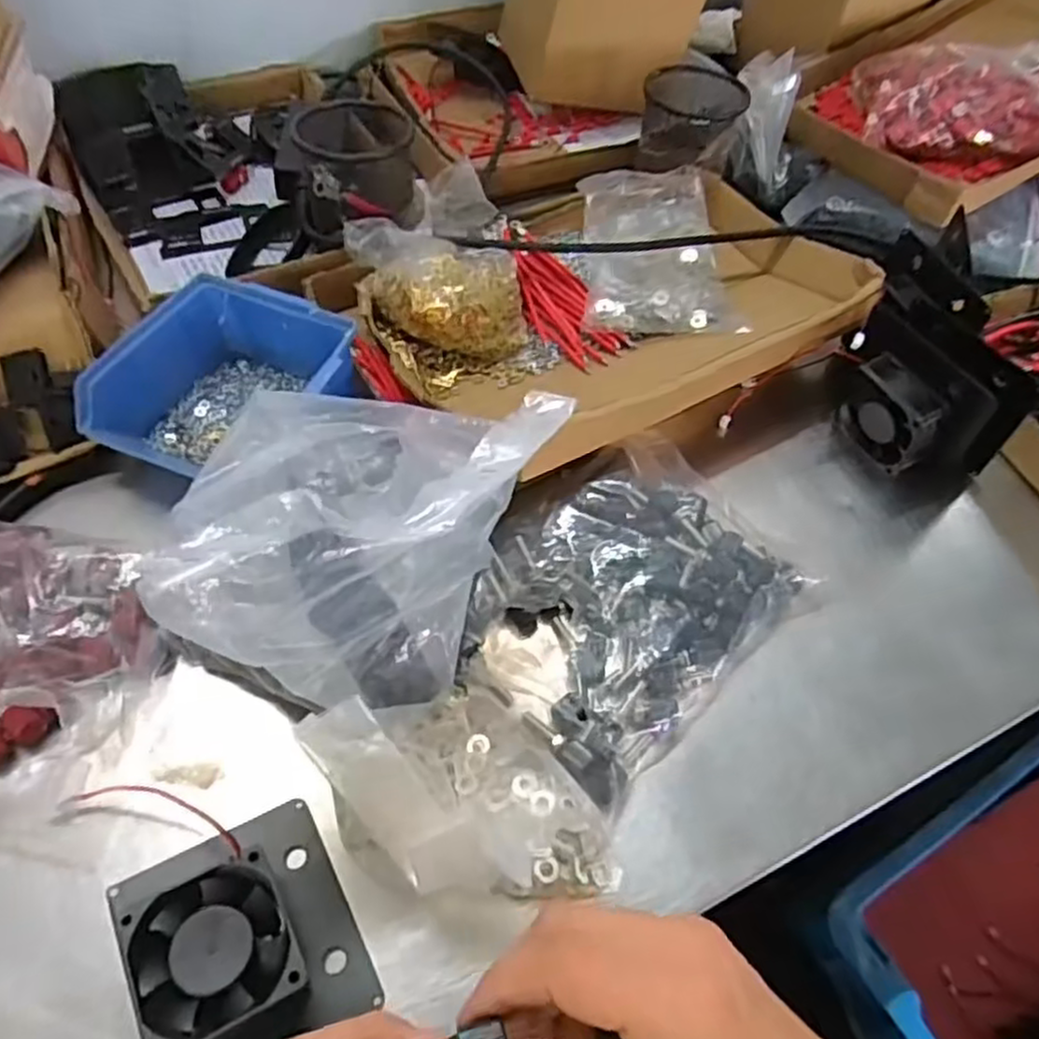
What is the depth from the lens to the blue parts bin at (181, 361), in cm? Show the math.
Edges: (84, 437), (333, 313)
Actual size parallel to the image plane ≈ 17.7 cm
Size in pixels = √((333 - 84)² + (437 - 313)²) = 278 px
Focal length ≈ 730 px
Depth = focal length · actual size / size in pixels = 730 · 17.7 / 278 = 46.5 cm
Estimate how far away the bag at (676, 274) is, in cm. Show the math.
Edges: (586, 318), (741, 319)
Actual size parallel to the image plane ≈ 12.2 cm
Size in pixels = √((741 - 586)² + (319 - 318)²) = 155 px
Depth = focal length · actual size / size in pixels = 730 · 12.2 / 155 = 57.5 cm
